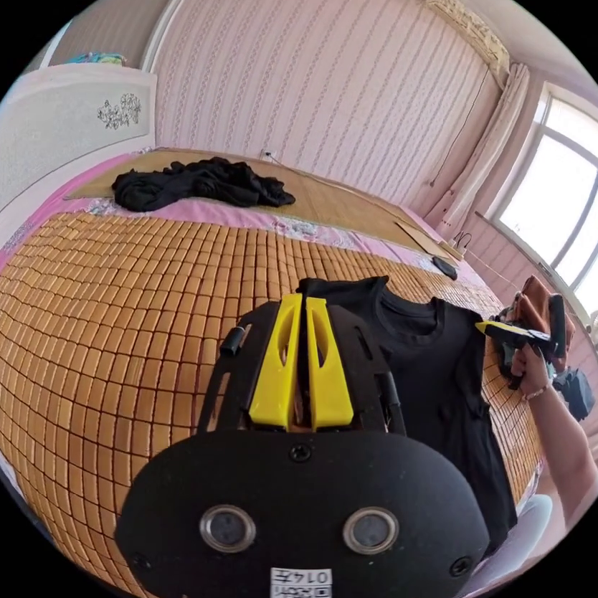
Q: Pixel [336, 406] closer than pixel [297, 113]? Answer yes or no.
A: yes
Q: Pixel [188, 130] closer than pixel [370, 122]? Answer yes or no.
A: yes
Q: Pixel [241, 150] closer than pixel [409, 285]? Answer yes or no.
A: no
